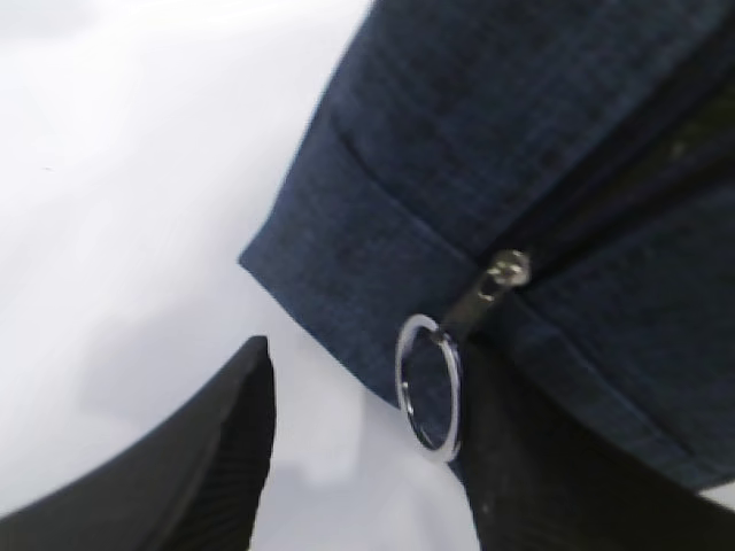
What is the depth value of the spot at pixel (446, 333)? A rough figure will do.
About 0.12 m.
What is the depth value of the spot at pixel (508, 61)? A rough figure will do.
About 0.08 m.
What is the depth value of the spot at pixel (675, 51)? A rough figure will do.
About 0.07 m.
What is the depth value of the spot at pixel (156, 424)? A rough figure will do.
About 0.19 m.
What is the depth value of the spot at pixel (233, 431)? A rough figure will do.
About 0.09 m.
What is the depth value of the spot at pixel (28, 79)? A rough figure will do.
About 0.30 m.
